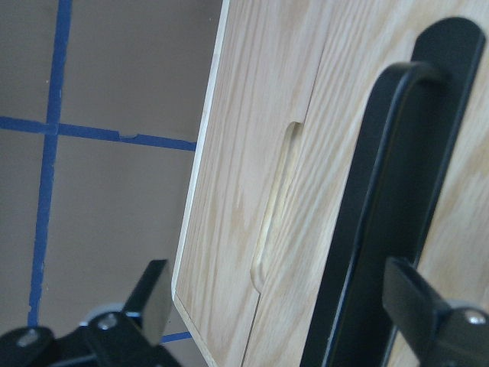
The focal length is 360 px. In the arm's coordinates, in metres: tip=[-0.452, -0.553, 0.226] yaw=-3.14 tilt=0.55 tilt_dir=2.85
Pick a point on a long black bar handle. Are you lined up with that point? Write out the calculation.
Long black bar handle: at (367, 228)
Going straight down, the gripper lands at: (147, 153)
Gap right in the picture ≈ 0.021 m
Gap up in the picture ≈ 0.028 m, after correcting for the viewing angle (in raw pixels, the point is below the landing spot)
Picture right, in the arm's axes = (cos(yaw), sin(yaw)) = (cos(-3.14), sin(-3.14)) = (-1.000, -0.002)
Picture up, in the arm's axes = (-sin(yaw), cos(yaw)) = (0.002, -1.000)
Move = gap right × picture right + gap up × picture up = 0.021 × (-1.000, -0.002) + 0.028 × (0.002, -1.000) = (-0.021, -0.028) m
Target = tip + move = (-0.452, -0.553) + (-0.021, -0.028) = (-0.473, -0.581) m
Length of the move = √((-0.021)² + (-0.028)²) = 0.035 m
Lined up (within 0.02 m)? 0.035 ≥ 0.02, so no
